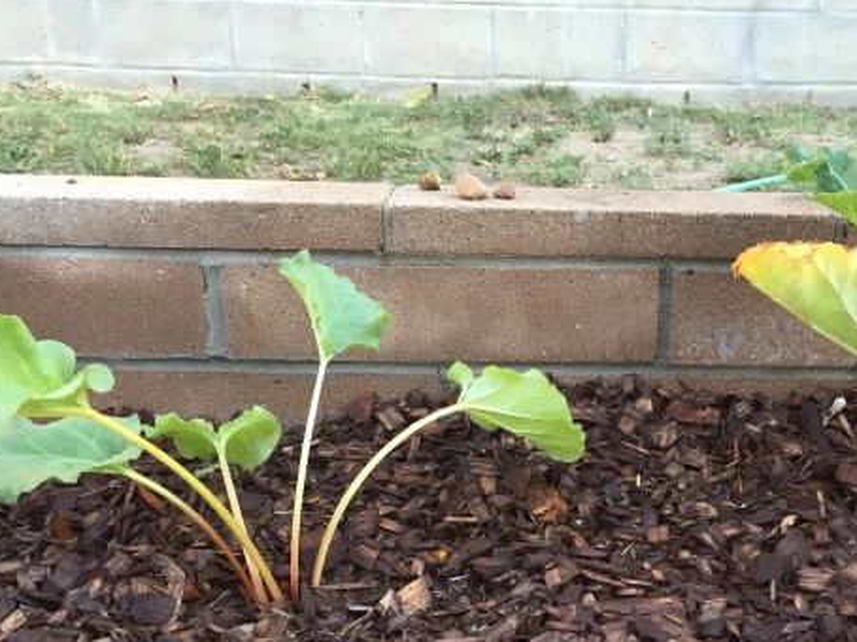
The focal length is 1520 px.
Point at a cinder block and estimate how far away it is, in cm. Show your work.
Pixel: (603, 225)
Endpoints: (391, 225), (837, 221)
Size in the image = sqrt((837 - 391)^2 + (225 - 221)^2) = 446 px
True size ≈ 34.3 cm
Distance = focal length * true size / size in the image = 1520 * 34.3 / 446 = 116.9 cm
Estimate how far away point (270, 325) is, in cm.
119.7
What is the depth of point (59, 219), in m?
1.153
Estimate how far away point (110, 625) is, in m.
0.987
